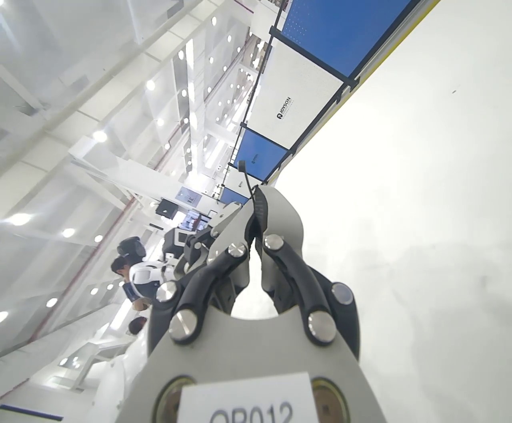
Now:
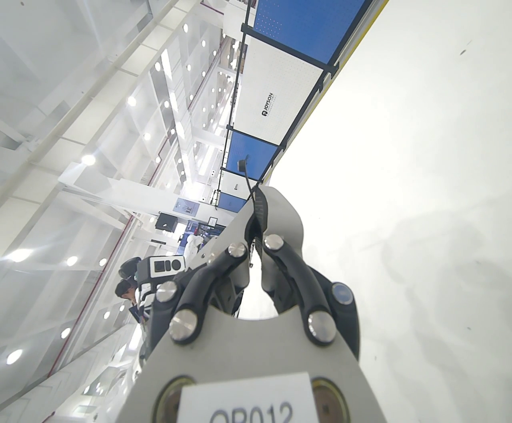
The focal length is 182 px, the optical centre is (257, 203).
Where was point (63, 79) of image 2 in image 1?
[87, 53]
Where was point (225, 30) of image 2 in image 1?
[253, 28]
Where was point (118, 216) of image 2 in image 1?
[120, 196]
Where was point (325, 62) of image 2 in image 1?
[346, 75]
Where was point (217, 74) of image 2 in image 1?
[238, 70]
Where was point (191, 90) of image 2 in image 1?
[210, 82]
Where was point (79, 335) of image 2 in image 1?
[64, 306]
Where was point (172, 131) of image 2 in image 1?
[185, 120]
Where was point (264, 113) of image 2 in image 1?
[279, 115]
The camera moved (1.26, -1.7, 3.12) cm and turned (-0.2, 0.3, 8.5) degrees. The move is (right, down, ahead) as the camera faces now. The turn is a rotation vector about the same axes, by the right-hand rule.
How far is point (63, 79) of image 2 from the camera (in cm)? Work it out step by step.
Same point in image 1: (87, 53)
Lens distortion: too large to triangulate
Estimated depth: about 472.3 cm
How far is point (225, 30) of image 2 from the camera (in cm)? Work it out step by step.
Same point in image 1: (253, 28)
Lens distortion: small
Corrected for the turn = (253, 28) rotated by (0.2, -0.3, -8.5) degrees = (226, 29)
Shift in x = 226 - 225 = 1 px, too small to triangulate
Estimated depth: about 794.9 cm
